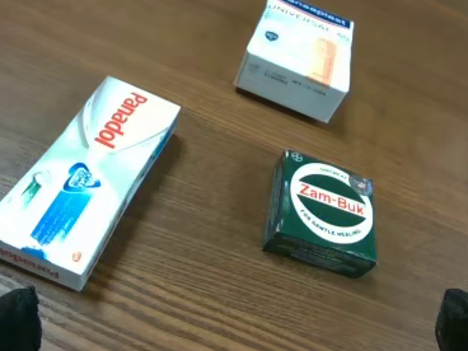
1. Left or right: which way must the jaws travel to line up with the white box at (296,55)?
right
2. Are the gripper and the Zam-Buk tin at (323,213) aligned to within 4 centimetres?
nope
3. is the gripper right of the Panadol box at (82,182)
yep
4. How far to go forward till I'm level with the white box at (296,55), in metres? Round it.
approx. 0.23 metres
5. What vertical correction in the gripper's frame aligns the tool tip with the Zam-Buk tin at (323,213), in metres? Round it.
down by 0.06 metres
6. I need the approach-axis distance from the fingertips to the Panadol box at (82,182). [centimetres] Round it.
approx. 10 centimetres
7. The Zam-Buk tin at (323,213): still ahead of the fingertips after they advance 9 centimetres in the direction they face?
yep
